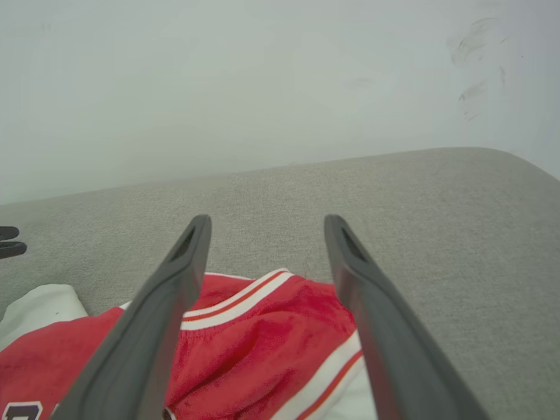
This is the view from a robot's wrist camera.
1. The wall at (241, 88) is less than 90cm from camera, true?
yes
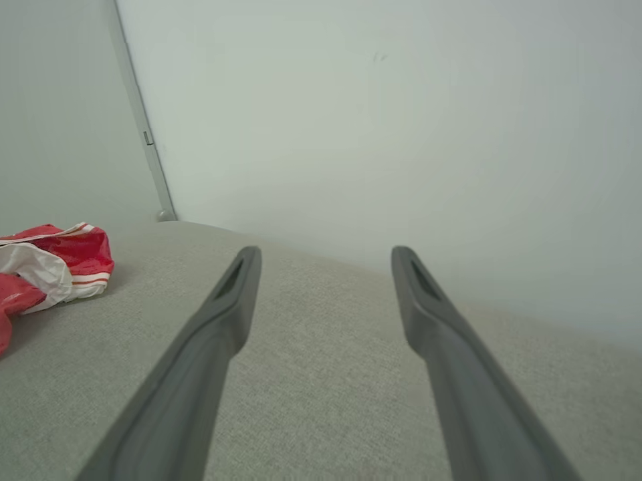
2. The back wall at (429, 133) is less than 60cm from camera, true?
yes
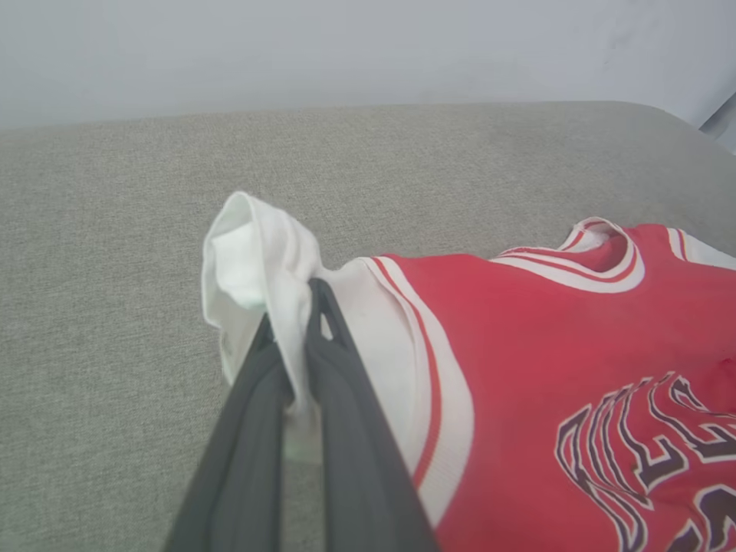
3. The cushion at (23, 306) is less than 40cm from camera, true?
yes
